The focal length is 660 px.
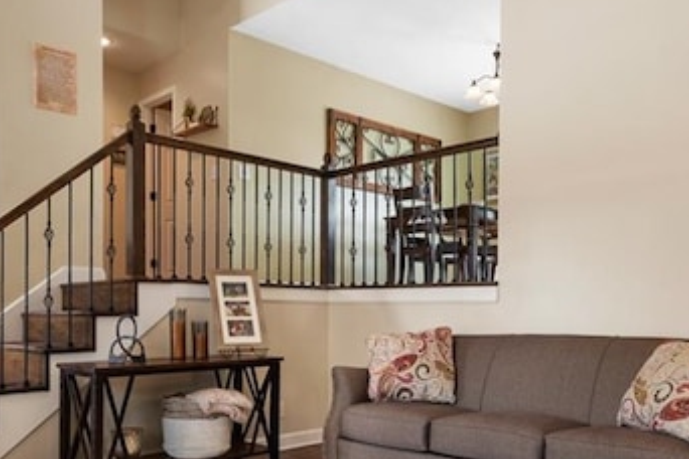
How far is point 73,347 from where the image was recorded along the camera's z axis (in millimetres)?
3732

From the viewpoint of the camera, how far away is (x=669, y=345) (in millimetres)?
3068

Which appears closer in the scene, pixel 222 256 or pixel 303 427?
pixel 303 427

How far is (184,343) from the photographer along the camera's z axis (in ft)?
13.1

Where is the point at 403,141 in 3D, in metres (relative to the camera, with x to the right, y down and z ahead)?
(0.69, -1.01, 8.11)

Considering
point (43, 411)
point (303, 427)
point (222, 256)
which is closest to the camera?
point (43, 411)

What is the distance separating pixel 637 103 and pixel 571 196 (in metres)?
0.58

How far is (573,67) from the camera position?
13.2 ft

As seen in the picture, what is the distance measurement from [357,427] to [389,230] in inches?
109

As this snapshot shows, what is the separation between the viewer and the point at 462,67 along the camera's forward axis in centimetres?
748

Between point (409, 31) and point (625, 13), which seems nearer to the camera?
point (625, 13)

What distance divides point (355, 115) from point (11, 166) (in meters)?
3.85

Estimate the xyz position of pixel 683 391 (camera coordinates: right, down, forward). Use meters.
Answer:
(1.38, 0.67, 2.73)

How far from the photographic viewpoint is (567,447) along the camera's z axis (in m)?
2.75

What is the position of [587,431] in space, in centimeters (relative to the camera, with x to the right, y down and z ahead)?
(104, 88, 283)

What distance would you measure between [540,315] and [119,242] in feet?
14.1

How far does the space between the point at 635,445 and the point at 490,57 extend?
5363mm

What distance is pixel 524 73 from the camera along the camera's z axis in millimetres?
4240

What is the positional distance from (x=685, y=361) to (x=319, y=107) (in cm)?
488

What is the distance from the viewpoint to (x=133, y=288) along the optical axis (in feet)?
13.2

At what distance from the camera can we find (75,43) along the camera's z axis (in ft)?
16.6

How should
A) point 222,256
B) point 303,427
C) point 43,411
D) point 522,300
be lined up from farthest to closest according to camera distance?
point 222,256
point 303,427
point 522,300
point 43,411

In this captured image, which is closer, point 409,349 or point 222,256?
point 409,349
